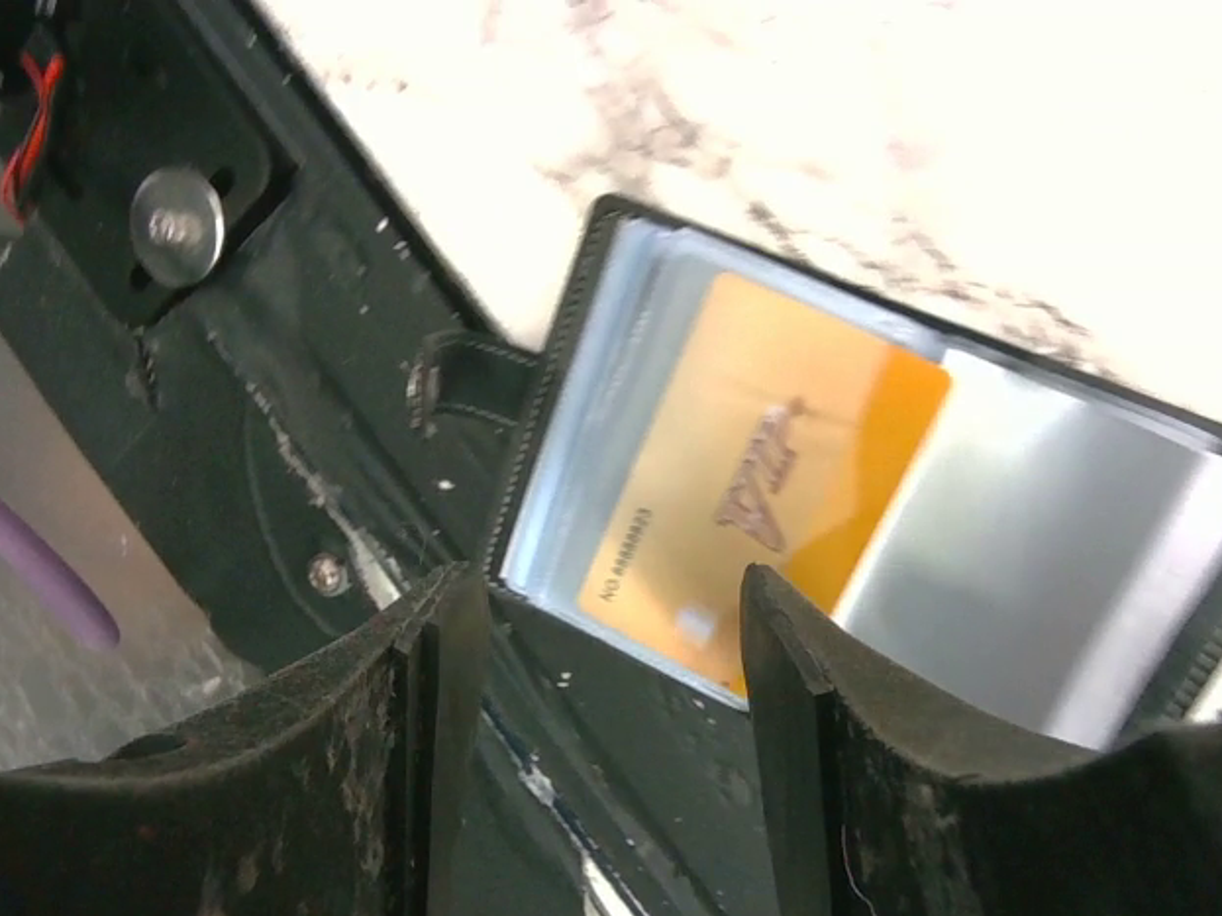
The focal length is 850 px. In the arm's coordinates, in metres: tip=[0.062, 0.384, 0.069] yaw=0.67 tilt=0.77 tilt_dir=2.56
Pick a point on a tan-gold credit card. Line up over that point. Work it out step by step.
Tan-gold credit card: pixel (799, 403)
Where the gripper would land: (680, 526)
Gap right in the image: about 0.027 m
Gap up in the image: about 0.028 m
Image right, in the arm's axes = (cos(yaw), sin(yaw)) = (cos(0.67), sin(0.67)) = (0.784, 0.621)
Image up, in the arm's axes = (-sin(yaw), cos(yaw)) = (-0.621, 0.784)
Move = gap right * image right + gap up * image up = 0.027 * (0.784, 0.621) + 0.028 * (-0.621, 0.784) = (0.004, 0.039) m
New position = tip + move = (0.062, 0.384) + (0.004, 0.039) = (0.066, 0.423) m
Length of the move = sqrt(0.004^2 + 0.039^2) = 0.039 m
Lined up before the move (within 0.02 m)? 0.039 >= 0.02, so no
